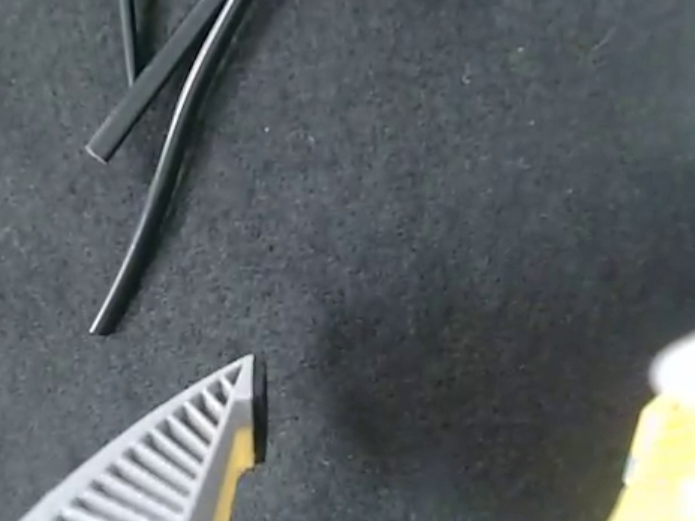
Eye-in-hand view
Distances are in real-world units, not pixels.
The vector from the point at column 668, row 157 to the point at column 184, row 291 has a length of 9.8 centimeters.
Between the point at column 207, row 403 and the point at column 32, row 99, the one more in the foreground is the point at column 207, row 403.
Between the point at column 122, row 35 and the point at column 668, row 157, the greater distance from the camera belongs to the point at column 122, row 35.
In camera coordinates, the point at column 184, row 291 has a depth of 14.7 centimeters.
